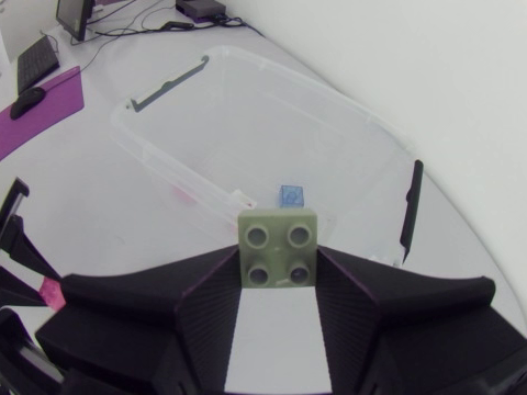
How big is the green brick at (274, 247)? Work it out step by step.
Physical span ≈ 3.0 cm
Endpoints: (239, 249), (316, 246)
Apparent span = √((316 - 239)² + (249 - 246)²) = 77 px
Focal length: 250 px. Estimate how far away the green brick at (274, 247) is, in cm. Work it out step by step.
Depth = focal length · physical span / apparent span = 250 · 3.0 / 77 = 9.7 cm
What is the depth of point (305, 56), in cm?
62.8
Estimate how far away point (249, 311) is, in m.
0.281
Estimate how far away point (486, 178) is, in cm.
38.3
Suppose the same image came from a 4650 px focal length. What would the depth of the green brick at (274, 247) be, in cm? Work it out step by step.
Depth = focal length · physical span / apparent span = 4650 · 3.0 / 77 = 181.2 cm
